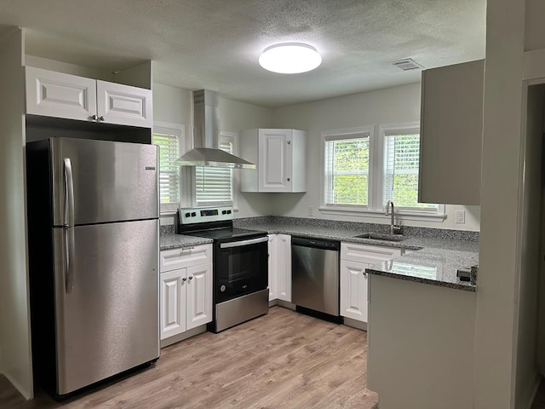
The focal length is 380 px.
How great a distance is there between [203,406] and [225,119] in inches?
120

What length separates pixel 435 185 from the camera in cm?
213

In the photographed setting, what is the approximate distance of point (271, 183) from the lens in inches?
176

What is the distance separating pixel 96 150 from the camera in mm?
2492

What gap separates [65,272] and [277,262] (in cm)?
226

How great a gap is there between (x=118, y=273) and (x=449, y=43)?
280 centimetres

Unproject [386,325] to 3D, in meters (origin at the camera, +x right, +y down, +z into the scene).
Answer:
(0.66, 0.70, 2.18)

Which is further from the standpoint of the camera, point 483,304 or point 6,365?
point 6,365

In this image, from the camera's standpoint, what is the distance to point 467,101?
200 cm

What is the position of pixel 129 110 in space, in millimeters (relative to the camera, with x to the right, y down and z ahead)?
(-1086, -712, 2840)

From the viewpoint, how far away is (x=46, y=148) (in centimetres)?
239

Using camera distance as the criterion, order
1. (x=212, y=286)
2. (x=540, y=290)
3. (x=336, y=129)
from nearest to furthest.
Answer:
(x=540, y=290) → (x=212, y=286) → (x=336, y=129)

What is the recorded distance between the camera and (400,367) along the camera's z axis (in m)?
2.14

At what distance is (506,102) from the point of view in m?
1.72

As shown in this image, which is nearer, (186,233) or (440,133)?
(440,133)

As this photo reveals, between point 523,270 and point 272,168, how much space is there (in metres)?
2.95

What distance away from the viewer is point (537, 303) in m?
2.53

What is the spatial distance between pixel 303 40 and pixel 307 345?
8.16 feet

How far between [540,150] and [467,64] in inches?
28.9

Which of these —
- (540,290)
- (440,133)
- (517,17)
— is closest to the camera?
(517,17)

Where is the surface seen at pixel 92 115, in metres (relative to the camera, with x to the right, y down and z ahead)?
(-1.26, -0.62, 2.63)

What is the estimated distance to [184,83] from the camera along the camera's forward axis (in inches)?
147

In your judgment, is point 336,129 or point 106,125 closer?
point 106,125
